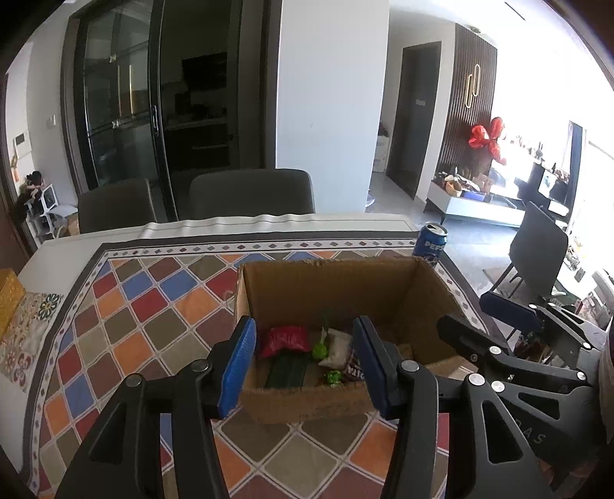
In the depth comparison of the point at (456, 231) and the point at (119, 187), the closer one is the point at (119, 187).
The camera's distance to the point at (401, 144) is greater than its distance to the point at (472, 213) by 0.9 meters.
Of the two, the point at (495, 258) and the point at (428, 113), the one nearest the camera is the point at (495, 258).
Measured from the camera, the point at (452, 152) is 2.0 meters away.
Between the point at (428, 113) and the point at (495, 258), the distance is 1.9 meters.
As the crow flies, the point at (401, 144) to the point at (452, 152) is 1.2 meters.
